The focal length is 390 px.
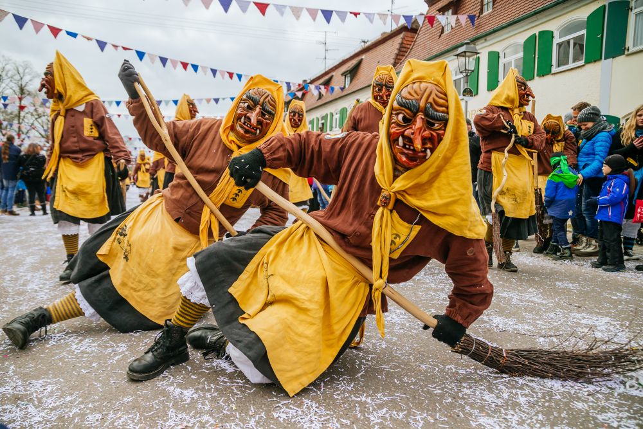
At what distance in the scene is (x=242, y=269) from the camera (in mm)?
2033

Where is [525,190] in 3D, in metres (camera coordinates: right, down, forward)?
(2.38, -0.29, 4.57)

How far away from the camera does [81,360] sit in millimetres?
2182

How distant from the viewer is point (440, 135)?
5.75 ft

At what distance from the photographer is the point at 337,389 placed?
1.97 metres

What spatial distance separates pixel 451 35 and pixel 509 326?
46.5 feet

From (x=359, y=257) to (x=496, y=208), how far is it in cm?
329

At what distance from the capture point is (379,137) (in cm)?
203

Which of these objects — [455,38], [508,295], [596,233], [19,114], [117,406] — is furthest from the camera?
[19,114]

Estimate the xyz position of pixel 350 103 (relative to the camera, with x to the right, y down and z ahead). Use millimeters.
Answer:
(1614, -6138, 21609)

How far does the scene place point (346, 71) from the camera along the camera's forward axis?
870 inches

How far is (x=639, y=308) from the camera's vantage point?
3373 mm

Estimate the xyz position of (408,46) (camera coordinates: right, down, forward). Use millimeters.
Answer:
(4067, -7834, 18281)

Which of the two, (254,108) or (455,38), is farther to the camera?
(455,38)

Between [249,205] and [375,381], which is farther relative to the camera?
[249,205]

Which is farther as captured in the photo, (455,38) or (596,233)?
(455,38)

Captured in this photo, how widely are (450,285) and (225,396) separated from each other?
2958 mm

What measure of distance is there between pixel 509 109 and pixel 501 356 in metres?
3.36

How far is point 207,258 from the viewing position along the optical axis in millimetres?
2012

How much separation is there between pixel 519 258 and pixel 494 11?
1053cm

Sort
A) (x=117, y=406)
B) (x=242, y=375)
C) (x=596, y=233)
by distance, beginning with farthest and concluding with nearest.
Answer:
(x=596, y=233), (x=242, y=375), (x=117, y=406)

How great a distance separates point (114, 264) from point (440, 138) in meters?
2.22

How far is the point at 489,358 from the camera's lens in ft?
6.91
